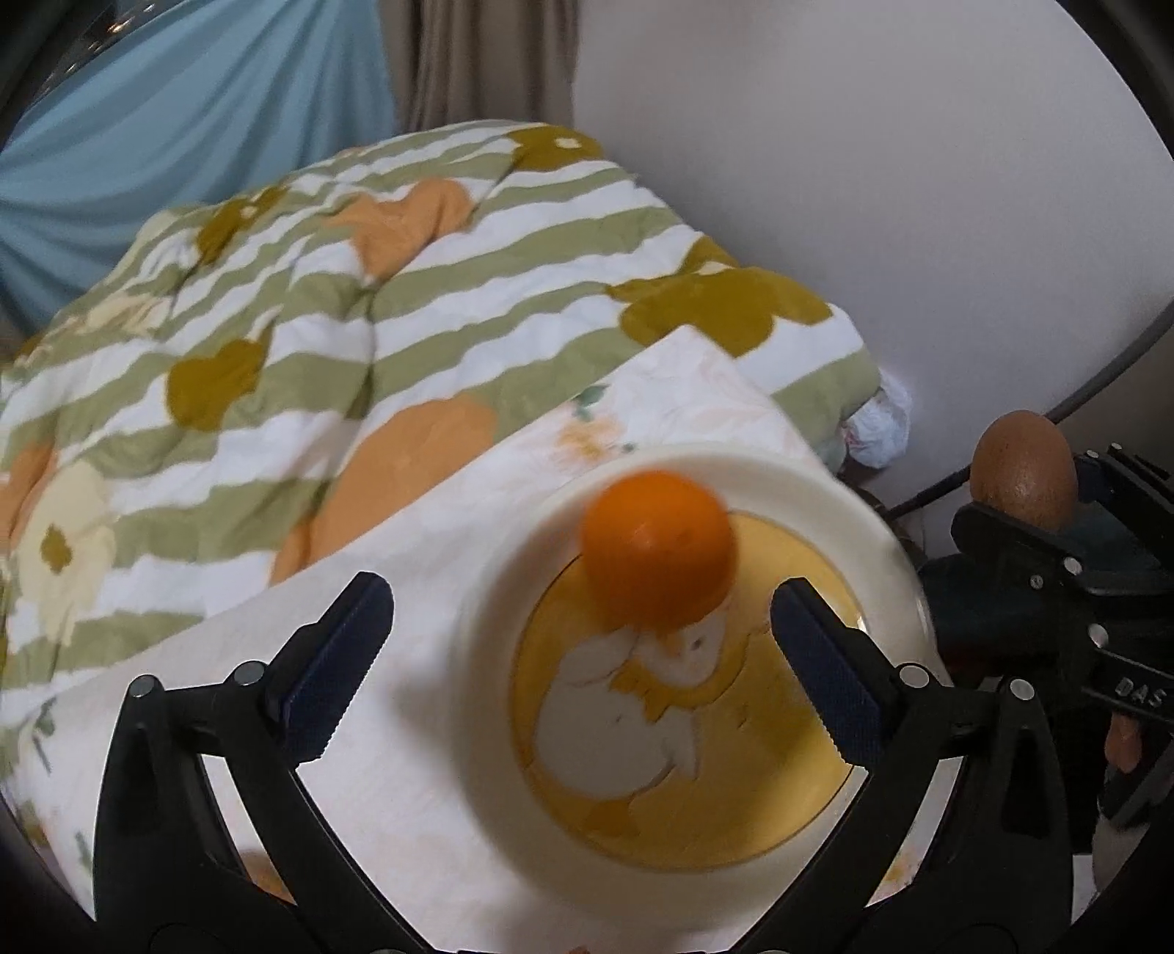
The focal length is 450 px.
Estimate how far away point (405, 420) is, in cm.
39.8
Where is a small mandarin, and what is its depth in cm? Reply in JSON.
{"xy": [658, 541], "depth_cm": 14.0}
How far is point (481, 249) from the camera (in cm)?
58.2
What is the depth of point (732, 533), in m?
0.153
